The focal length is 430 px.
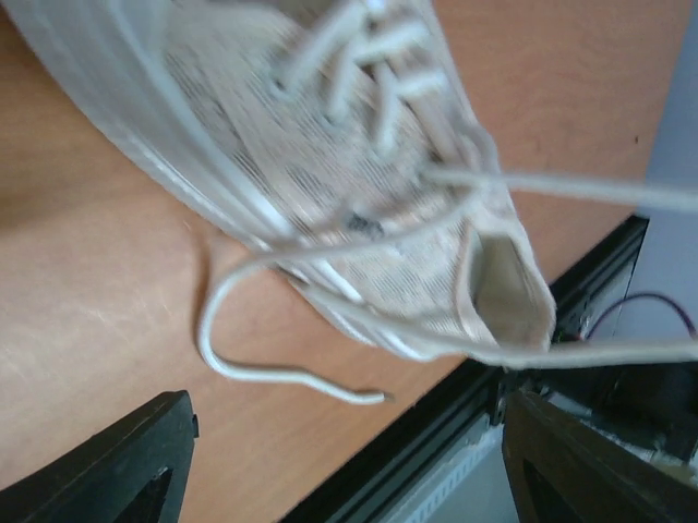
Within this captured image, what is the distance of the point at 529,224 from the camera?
1.134 feet

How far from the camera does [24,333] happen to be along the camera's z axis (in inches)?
4.95

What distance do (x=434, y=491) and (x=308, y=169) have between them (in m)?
0.37

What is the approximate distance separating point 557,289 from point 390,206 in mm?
396

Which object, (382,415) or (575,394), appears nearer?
(382,415)

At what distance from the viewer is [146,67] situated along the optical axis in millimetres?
91

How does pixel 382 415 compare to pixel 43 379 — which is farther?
pixel 382 415

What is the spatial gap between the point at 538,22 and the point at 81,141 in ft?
0.86

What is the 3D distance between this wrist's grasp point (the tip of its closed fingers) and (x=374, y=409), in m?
0.19

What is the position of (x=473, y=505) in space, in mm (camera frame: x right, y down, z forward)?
(149, 280, 490)

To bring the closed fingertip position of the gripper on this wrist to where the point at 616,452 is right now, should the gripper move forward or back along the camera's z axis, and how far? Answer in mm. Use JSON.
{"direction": "back", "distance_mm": 30}

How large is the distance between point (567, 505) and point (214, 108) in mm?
108

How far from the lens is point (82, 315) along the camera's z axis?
0.14m

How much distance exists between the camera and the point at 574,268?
1.561ft

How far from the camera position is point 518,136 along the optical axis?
287 millimetres

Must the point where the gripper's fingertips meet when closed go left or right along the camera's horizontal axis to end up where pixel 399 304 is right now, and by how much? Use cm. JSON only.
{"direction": "right", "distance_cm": 1.9}

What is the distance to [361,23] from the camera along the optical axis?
0.10 metres

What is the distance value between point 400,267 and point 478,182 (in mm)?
37

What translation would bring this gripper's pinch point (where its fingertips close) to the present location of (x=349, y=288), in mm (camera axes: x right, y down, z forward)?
(1, -26, 52)

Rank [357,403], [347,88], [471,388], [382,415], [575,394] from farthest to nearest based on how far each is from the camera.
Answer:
[575,394] > [471,388] > [382,415] > [357,403] > [347,88]

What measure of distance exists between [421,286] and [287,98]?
0.08 m

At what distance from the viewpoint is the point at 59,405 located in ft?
0.46

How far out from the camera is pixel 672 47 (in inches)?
17.37

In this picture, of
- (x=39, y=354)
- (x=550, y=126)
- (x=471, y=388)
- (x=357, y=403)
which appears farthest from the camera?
(x=471, y=388)

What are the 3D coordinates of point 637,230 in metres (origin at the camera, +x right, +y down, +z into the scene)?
(0.414, -0.047, 0.597)

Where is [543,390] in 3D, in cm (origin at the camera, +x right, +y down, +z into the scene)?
(20.4, 13.0, 43.4)
